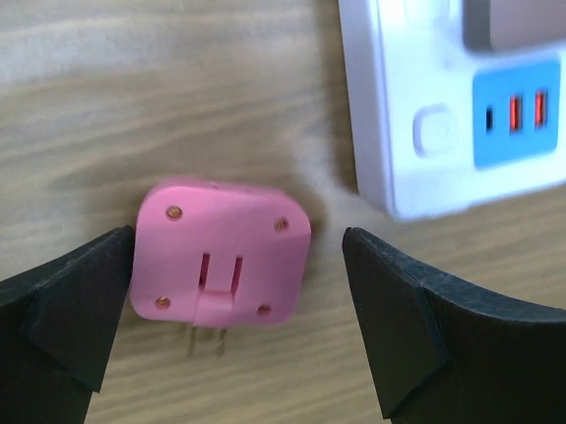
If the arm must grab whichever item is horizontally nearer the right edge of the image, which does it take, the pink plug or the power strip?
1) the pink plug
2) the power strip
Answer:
2) the power strip
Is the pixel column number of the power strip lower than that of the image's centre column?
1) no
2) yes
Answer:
1) no
